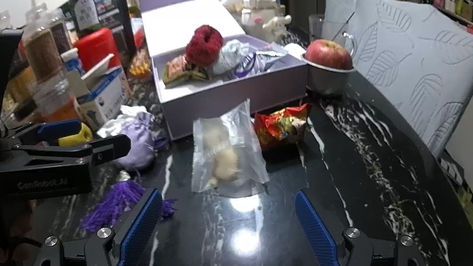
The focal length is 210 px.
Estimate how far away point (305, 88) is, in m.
0.31
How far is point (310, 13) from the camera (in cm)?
269.7
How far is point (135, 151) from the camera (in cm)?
22.2
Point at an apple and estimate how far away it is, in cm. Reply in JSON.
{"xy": [322, 52], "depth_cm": 26.5}
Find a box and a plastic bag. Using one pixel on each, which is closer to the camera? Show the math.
Box: at (100, 103), depth ≈ 29.1 cm
Plastic bag: at (228, 162), depth ≈ 21.3 cm
Comparison: 21.3 < 29.1
Answer: plastic bag
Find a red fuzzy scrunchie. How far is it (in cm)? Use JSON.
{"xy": [202, 50], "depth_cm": 33.4}
